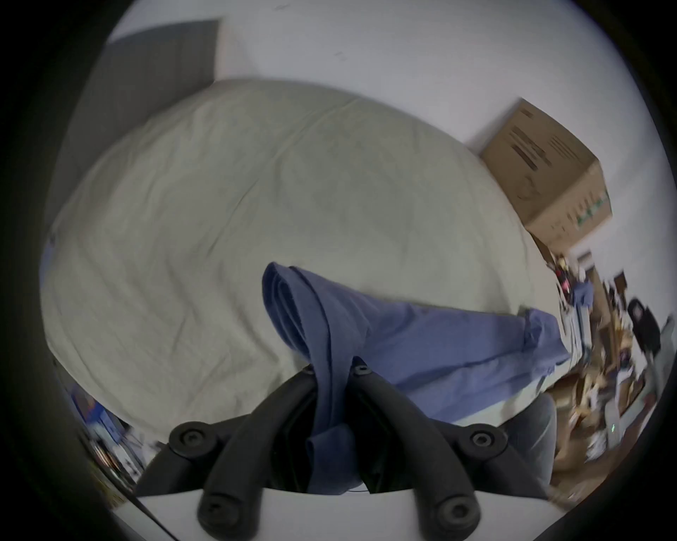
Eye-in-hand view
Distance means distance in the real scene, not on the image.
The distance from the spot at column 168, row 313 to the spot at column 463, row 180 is 78.2 cm.
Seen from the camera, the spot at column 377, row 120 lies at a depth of 55.7 cm.
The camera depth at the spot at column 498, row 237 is 43.6 cm.
